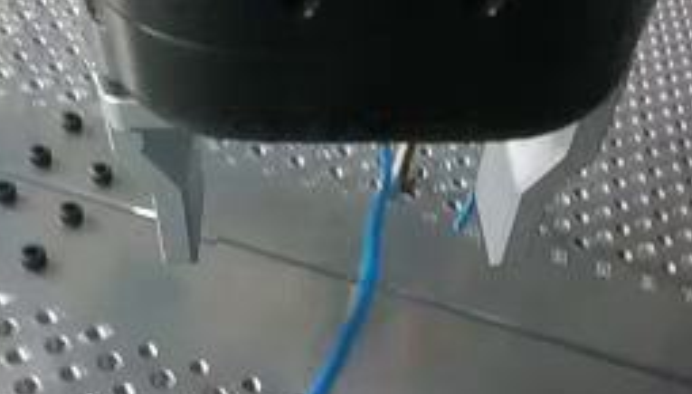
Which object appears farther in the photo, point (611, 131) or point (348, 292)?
point (611, 131)

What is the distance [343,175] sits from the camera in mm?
403

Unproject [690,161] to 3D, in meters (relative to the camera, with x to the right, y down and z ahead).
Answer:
(0.191, -0.020, 0.478)

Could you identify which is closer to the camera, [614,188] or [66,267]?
[66,267]

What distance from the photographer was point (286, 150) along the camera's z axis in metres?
0.408

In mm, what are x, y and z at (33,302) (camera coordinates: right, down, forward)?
(-116, 40, 300)

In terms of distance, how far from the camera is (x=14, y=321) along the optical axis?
292 mm

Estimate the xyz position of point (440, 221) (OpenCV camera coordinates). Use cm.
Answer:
(4.4, 1.1, 38.9)

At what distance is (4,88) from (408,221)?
0.211 metres

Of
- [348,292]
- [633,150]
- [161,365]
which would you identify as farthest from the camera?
[633,150]

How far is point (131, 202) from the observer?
13.96 inches

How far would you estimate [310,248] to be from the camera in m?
0.356

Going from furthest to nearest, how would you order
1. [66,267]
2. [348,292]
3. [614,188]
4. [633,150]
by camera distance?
1. [633,150]
2. [614,188]
3. [348,292]
4. [66,267]

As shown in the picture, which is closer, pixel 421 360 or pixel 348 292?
pixel 421 360

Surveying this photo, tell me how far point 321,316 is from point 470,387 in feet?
0.203

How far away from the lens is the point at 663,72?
0.563 m

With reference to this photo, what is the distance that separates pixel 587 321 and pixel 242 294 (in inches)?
5.72

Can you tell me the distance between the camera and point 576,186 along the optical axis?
0.435m

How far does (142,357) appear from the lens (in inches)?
11.49

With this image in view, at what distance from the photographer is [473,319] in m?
0.344

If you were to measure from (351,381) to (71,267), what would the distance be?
11.7 centimetres

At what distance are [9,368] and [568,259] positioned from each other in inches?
9.64

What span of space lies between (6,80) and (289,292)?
0.634 ft
